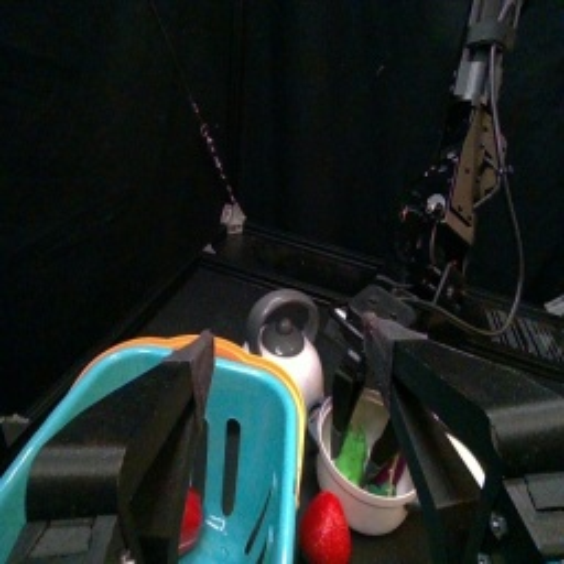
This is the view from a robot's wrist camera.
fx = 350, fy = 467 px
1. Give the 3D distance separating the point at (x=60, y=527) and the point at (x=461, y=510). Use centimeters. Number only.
10.2
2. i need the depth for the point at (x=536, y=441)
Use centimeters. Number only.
7.1
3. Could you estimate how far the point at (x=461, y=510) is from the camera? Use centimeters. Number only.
9.9
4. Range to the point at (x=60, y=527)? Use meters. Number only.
0.069
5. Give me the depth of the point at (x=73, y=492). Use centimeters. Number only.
6.9
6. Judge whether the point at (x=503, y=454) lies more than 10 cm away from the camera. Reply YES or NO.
NO.
